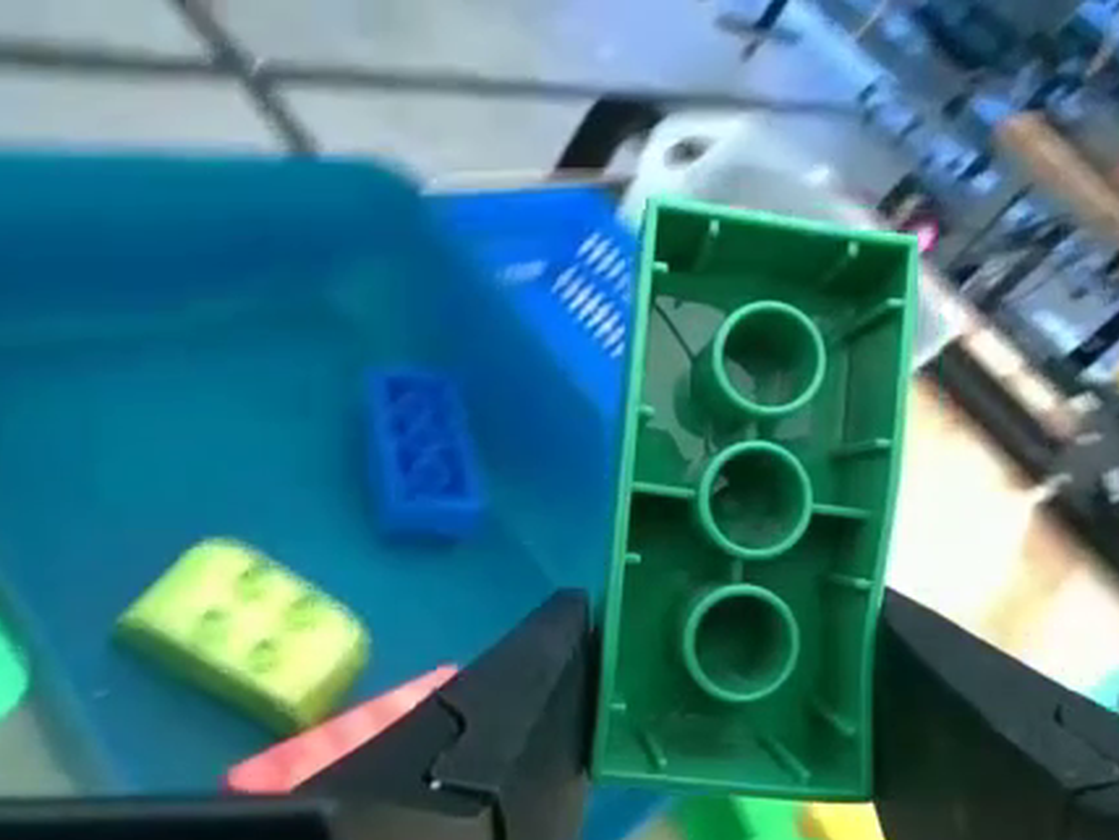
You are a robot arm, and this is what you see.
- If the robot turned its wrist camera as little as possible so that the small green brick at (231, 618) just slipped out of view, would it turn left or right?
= right
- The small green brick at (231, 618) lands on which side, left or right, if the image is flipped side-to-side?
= right
